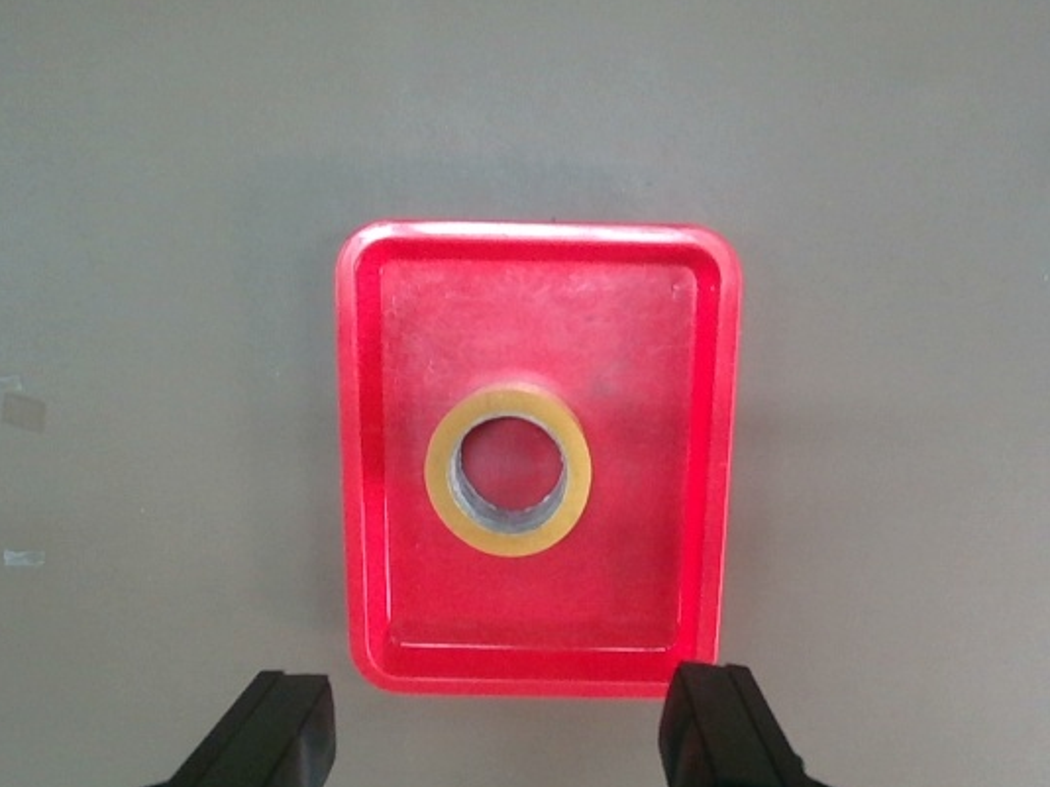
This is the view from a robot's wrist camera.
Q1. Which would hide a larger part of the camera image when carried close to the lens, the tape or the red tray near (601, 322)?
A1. The red tray

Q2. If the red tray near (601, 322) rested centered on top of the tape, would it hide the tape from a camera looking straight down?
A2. Yes

